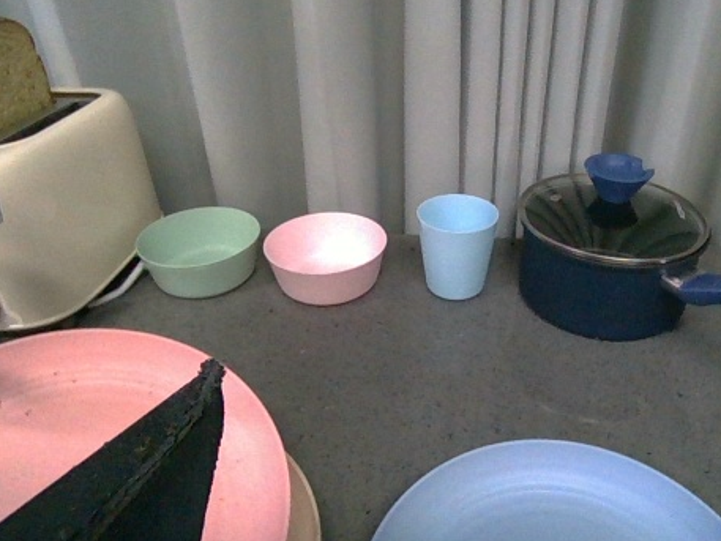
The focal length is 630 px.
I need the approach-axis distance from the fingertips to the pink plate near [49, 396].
Approximately 21.4 cm.

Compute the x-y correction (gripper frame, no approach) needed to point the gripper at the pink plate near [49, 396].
24.4 cm left / 20.4 cm down.

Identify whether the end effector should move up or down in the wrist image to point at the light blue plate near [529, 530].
Down.

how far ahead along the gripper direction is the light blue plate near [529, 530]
Approximately 16.8 cm.

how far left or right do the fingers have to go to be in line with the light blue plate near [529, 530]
5.4 cm right.

